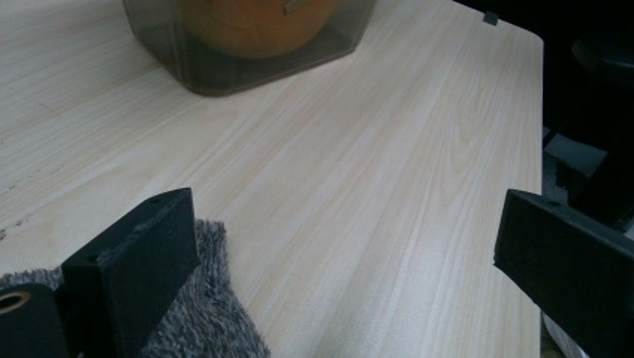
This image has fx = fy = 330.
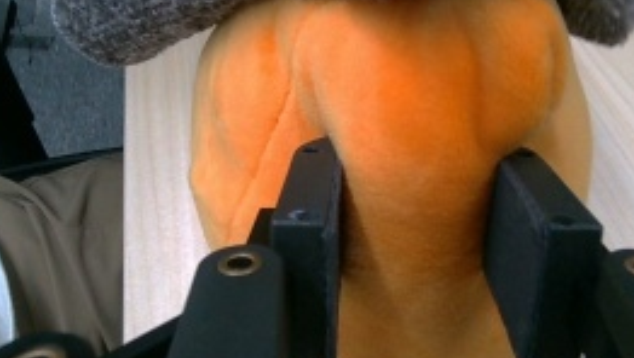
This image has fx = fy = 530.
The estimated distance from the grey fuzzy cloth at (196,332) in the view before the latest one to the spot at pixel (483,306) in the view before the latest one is 15.1cm.
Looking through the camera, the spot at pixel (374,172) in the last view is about 8.7cm away.
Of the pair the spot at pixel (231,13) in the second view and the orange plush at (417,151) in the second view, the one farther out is the spot at pixel (231,13) in the second view.
